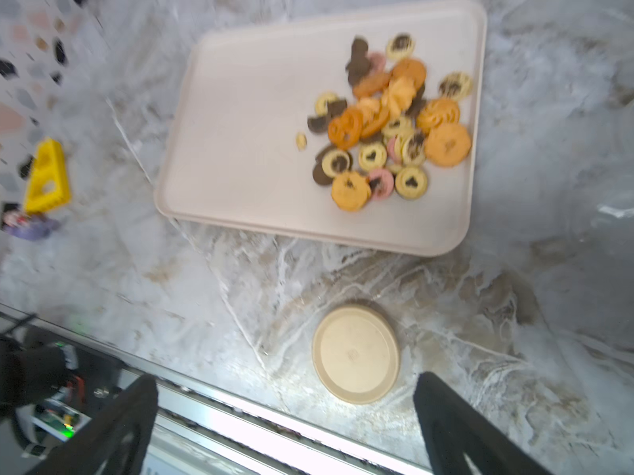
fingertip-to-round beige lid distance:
17.2 centimetres
